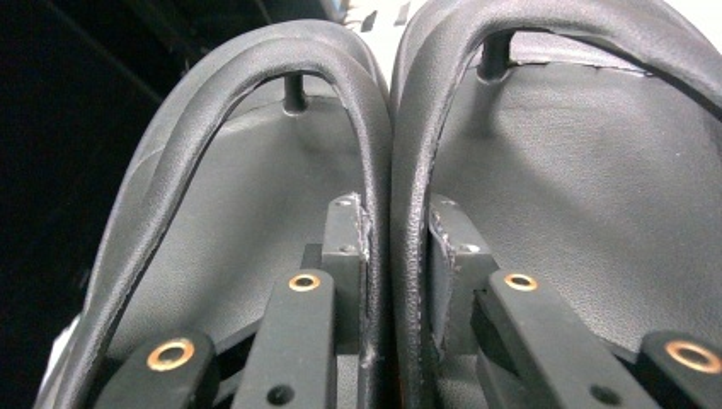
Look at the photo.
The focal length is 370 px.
Relative to the camera, the spot at pixel (85, 217) sits at a depth of 45 inches.
Relative to the camera, the spot at pixel (130, 133) sits at a depth of 50 inches.
Relative to the camera, the spot at pixel (120, 162) sits at a depth of 49 inches.
